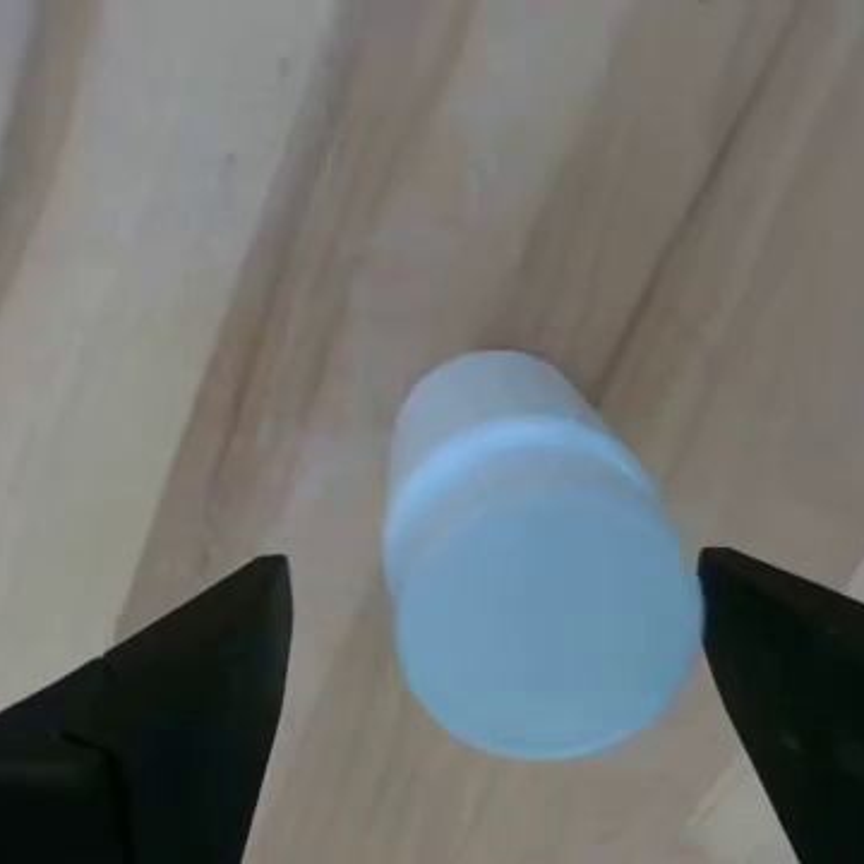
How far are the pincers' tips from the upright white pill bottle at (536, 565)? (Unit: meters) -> approx. 0.024 m
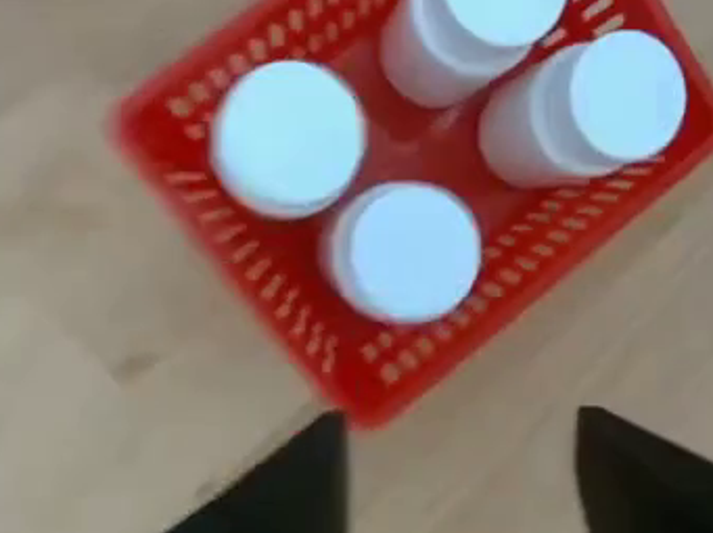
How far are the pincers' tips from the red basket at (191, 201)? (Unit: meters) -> approx. 0.111 m
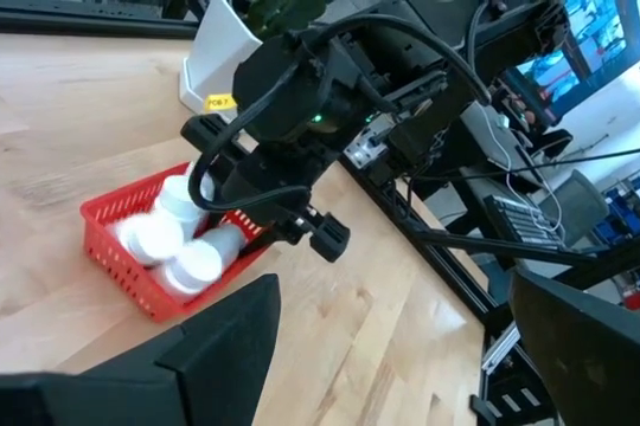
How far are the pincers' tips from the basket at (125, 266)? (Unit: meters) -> approx. 0.265 m
